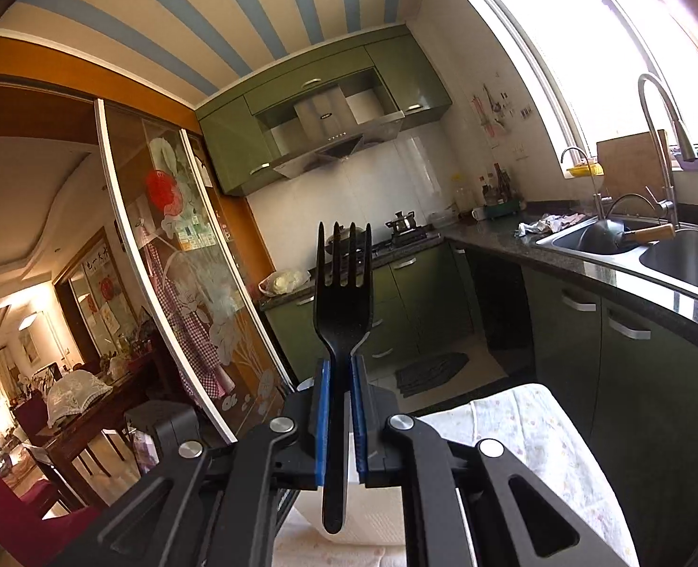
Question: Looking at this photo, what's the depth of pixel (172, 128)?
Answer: 147 centimeters

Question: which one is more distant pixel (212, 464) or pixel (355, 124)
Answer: pixel (355, 124)

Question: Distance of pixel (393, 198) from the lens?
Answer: 225 centimeters

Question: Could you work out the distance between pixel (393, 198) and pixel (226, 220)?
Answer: 129 centimeters

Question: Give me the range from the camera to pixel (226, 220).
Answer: 189 centimeters

